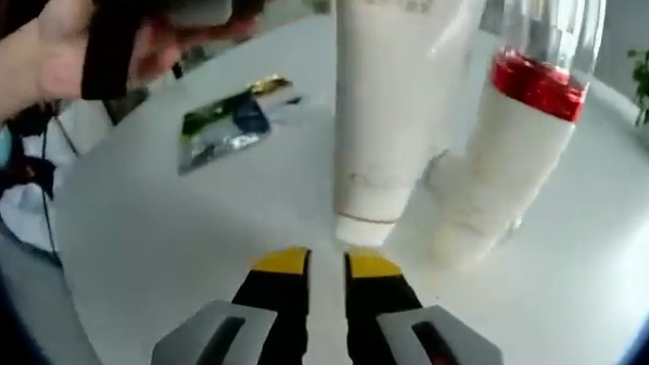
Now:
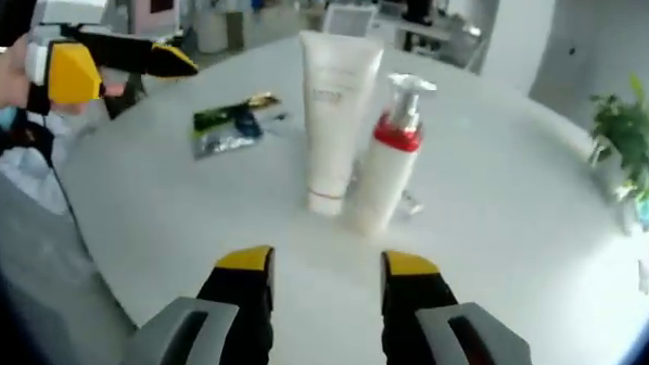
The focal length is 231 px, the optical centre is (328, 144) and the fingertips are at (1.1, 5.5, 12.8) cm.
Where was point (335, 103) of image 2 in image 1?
[419, 15]
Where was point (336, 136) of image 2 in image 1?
[414, 88]
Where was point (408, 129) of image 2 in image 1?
[559, 71]
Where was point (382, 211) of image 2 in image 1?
[488, 229]
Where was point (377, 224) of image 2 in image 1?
[474, 251]
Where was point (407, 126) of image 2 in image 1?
[556, 63]
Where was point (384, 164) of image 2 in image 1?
[509, 145]
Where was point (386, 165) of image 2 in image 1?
[513, 147]
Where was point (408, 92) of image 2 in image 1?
out of view
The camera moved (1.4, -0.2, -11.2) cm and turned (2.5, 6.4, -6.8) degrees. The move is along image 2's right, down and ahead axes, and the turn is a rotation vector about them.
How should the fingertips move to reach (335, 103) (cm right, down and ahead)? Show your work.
Match in image 1: (419, 15)
Lens distortion: too large to triangulate
Estimated depth: about 17.5 cm
Right of the camera = (x - centre x) * depth / focal length = (335 - 328) * 17.5 / 231 = 0.5 cm
Down from the camera = (y - centre y) * depth / focal length = (103 - 144) * 17.5 / 231 = -3.1 cm
From the fingertips = (right, down, depth) - fingertips = (0.5, -3.1, 17.5) - (1.1, 5.5, 12.8) = (-0.6, -8.6, 4.7) cm
Between the fingers? no
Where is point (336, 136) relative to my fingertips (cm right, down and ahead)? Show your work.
Match in image 1: (414, 88)
Lens distortion: small
Without the rotation = (414, 88) rotated by (-2.5, -6.4, 6.8) degrees = (390, 109)
Disparity in x = 390 - 336 = 54 px
Pixels from centre = 390 - 328 = 62 px
Depth = (focal length * move right - pixels from centre * move ahead) / disparity = (231 * 1.4 - 62 * (-11.2)) / 54 = (323.4 - (-694.4)) / 54 = 1017.8 / 54 = 18.8 cm
Right of the camera = (x - centre x) * depth / focal length = (336 - 328) * 18.8 / 231 = 0.7 cm
Down from the camera = (y - centre y) * depth / focal length = (136 - 144) * 18.8 / 231 = -0.7 cm
From the fingertips = (right, down, depth) - fingertips = (0.7, -0.7, 18.8) - (1.1, 5.5, 12.8) = (-0.4, -6.2, 6.0) cm
Between the fingers? no
